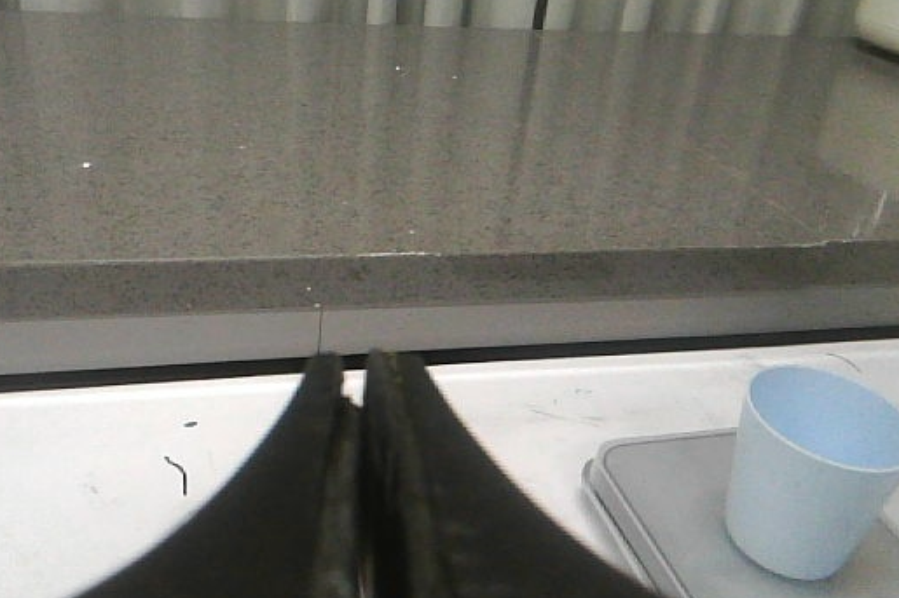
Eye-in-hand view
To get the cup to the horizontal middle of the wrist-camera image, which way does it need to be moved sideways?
Left

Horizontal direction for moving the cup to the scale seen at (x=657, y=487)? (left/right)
Left

